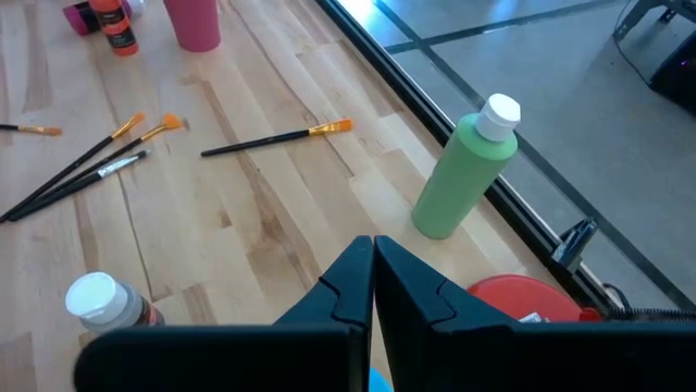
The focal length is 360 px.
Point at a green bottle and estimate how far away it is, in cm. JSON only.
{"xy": [482, 145], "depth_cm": 26.8}
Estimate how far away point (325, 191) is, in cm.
39.3
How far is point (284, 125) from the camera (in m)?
0.441
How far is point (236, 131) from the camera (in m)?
0.427
